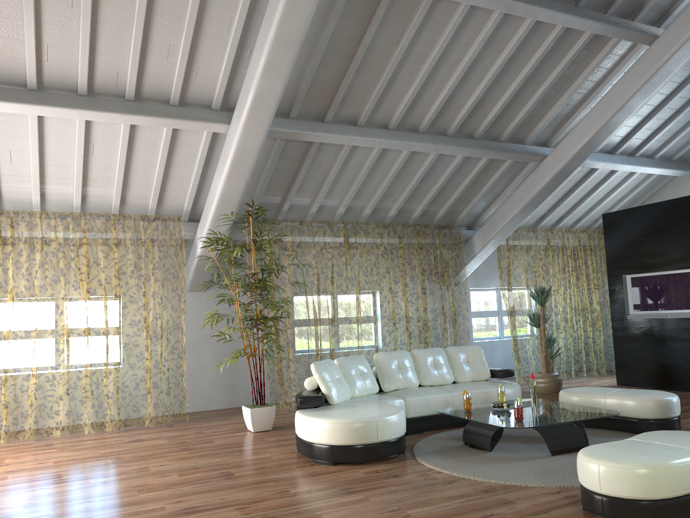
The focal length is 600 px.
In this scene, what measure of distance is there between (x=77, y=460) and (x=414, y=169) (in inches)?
208

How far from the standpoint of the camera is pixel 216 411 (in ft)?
26.6

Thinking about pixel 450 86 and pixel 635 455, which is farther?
pixel 450 86

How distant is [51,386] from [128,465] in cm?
922

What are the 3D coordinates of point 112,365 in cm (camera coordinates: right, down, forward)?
(-505, 231, 1301)

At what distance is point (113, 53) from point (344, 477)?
4235 mm

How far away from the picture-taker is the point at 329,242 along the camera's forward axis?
13701 millimetres

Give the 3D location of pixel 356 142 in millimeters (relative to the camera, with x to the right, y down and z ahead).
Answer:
(129, -1354, 6958)

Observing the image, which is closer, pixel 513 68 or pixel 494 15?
pixel 494 15

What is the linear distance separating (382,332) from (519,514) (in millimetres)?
10018

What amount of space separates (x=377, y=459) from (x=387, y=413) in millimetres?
391

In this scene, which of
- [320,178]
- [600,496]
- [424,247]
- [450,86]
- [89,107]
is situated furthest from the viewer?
[424,247]

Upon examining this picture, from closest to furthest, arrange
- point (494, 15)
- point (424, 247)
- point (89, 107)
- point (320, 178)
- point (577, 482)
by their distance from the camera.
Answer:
point (577, 482), point (89, 107), point (494, 15), point (320, 178), point (424, 247)

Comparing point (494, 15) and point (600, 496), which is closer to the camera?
point (600, 496)

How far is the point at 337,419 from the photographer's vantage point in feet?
16.0

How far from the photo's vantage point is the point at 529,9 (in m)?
5.87

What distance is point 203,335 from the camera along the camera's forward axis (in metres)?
8.38

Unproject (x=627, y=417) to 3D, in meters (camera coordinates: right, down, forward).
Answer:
(2.61, 1.46, 5.53)

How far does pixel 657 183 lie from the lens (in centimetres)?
1011

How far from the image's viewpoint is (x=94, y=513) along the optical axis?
3.88m

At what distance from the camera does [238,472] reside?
4781 mm

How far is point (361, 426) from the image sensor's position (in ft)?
15.9

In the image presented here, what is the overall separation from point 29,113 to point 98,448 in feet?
10.8
